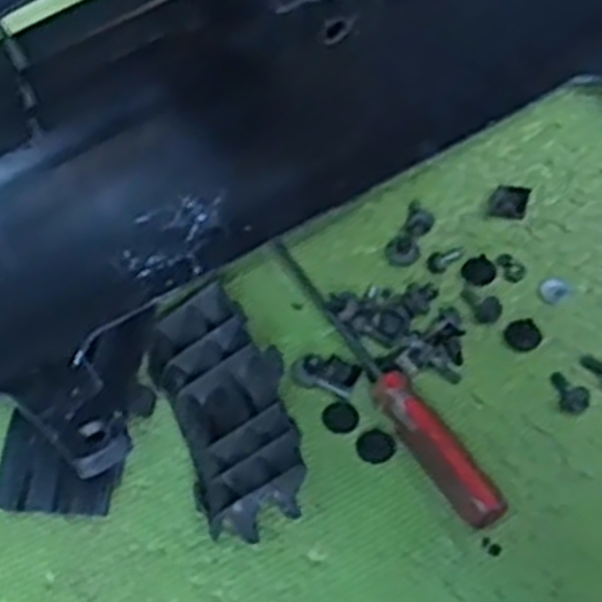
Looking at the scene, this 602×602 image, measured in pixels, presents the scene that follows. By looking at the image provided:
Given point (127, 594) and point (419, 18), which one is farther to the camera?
point (419, 18)

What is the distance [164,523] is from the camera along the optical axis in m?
0.51

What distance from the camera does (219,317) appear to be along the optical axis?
0.56 m

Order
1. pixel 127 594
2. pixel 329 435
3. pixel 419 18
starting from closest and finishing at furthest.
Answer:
pixel 127 594
pixel 329 435
pixel 419 18

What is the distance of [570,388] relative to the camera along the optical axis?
0.56 m

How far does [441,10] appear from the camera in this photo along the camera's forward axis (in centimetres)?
62.5

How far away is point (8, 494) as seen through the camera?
0.49 metres

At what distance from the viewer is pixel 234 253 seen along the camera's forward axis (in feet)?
1.94

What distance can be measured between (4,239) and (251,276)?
0.481ft

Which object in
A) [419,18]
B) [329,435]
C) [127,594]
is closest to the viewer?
[127,594]

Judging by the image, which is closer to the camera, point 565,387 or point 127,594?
point 127,594

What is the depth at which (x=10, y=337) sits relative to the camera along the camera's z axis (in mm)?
549

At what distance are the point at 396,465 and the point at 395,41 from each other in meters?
0.26

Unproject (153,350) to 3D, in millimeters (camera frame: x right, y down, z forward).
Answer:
(-82, 27, 564)

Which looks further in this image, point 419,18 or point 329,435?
point 419,18

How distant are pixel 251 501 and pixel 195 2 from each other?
0.856 feet

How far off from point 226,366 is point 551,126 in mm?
272

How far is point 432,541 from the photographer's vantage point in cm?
51.6

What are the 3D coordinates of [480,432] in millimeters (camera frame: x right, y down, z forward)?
(96, 71, 554)

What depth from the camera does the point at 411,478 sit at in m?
0.53

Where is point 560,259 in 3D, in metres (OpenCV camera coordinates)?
(0.151, -0.023, 0.617)

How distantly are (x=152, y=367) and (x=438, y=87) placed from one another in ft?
0.82

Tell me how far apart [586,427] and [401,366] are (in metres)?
0.10
